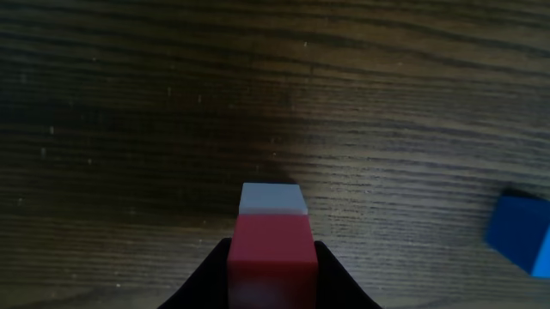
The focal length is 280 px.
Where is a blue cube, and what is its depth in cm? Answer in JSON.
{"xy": [518, 234], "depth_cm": 12.2}
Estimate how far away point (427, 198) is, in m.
0.133
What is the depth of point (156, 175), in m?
0.127
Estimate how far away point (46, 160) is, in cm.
12.4
